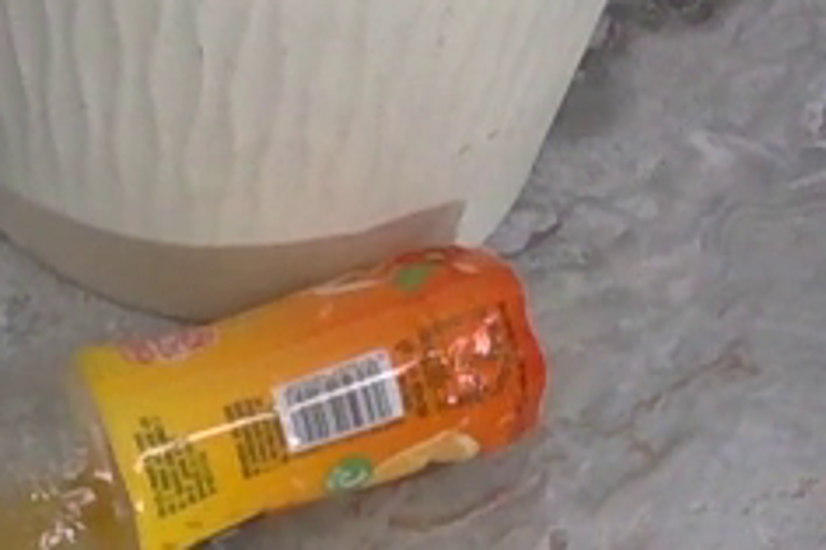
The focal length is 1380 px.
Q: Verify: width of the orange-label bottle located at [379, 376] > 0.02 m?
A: yep
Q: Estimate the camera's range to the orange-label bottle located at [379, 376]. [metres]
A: around 0.372 m
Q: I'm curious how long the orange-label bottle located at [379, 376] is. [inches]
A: around 4.6 in
